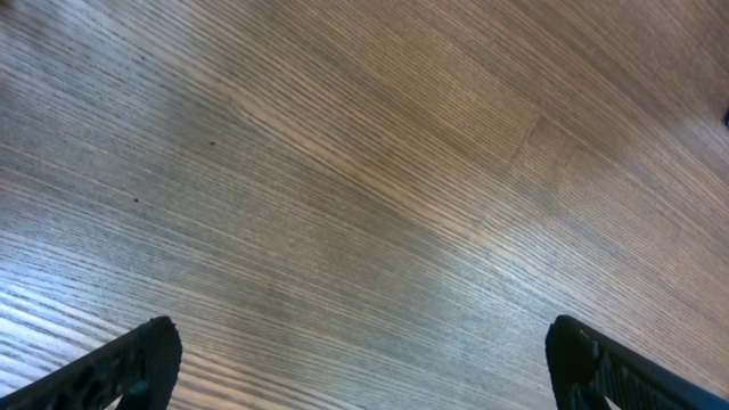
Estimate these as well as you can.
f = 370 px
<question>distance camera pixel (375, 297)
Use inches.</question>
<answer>8.9 inches.</answer>
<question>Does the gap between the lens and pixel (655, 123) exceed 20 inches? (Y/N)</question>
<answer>N.</answer>
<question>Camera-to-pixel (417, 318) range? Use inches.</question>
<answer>9.3 inches.</answer>
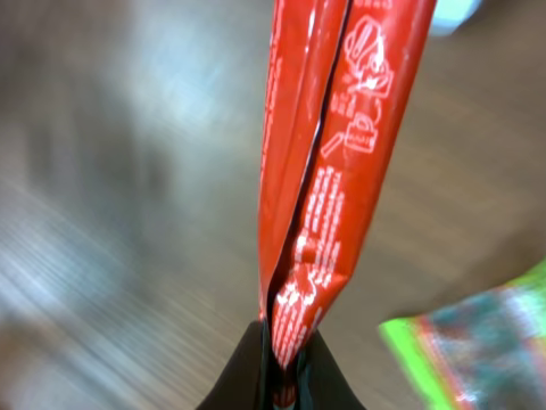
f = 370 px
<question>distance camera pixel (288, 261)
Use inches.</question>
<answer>3.0 inches.</answer>
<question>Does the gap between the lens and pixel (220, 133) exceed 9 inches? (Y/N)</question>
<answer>Y.</answer>
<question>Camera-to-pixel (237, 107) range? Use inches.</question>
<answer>14.5 inches.</answer>
